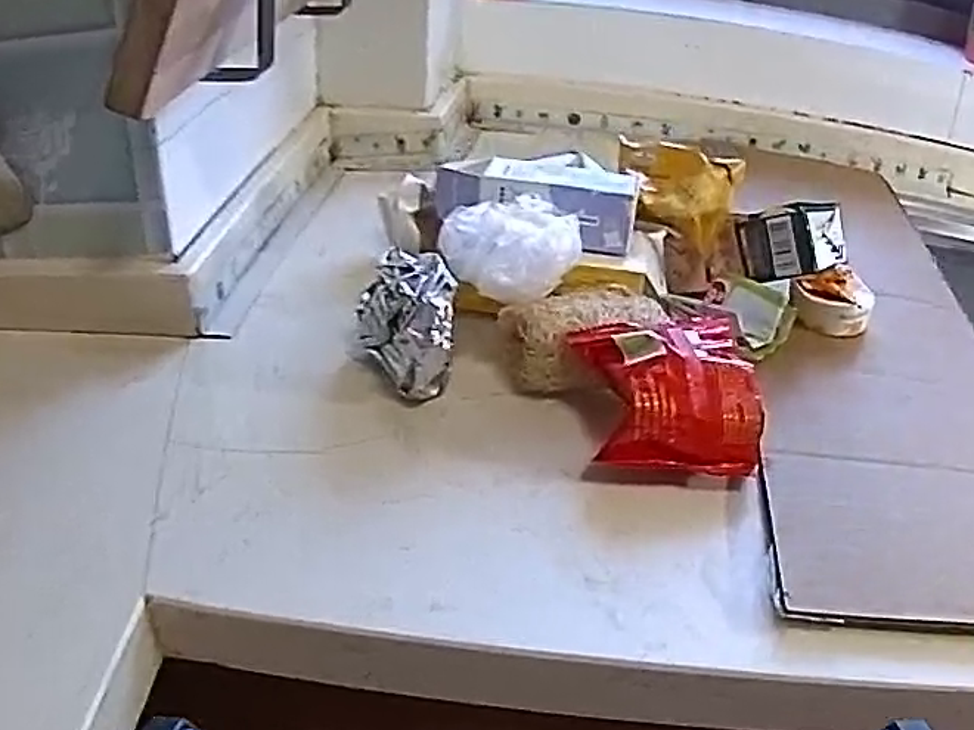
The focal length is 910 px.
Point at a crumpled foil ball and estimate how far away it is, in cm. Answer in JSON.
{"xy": [410, 328], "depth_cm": 42.1}
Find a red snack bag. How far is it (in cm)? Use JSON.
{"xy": [676, 406], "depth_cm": 39.2}
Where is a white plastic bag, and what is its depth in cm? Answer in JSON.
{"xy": [511, 244], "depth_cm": 42.0}
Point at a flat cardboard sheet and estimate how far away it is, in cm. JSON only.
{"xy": [917, 457], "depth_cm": 42.4}
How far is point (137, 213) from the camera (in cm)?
43.8
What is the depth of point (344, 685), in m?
0.36
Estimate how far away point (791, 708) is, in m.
0.34
